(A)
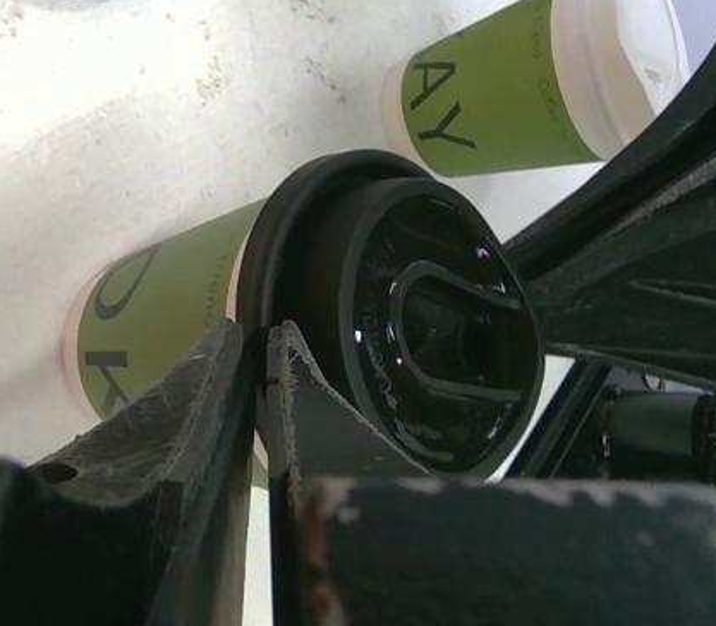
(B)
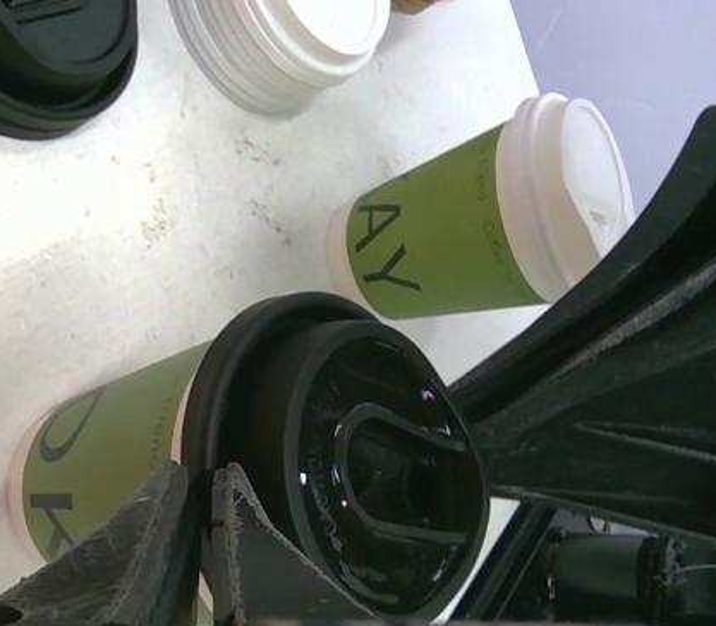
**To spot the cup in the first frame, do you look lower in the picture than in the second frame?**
no

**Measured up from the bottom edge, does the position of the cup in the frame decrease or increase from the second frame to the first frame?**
increase

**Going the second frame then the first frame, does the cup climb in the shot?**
yes

